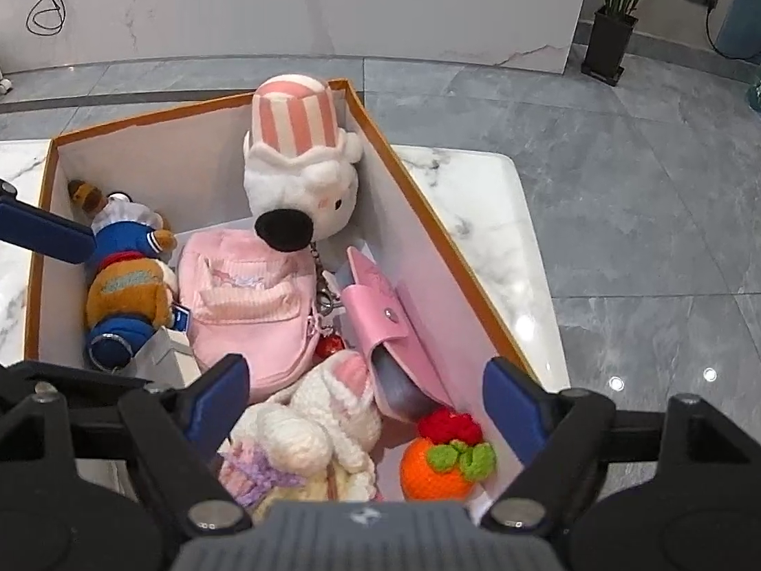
the pink striped hat width, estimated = 5.1 cm
depth of the orange crochet fruit = 24.7 cm
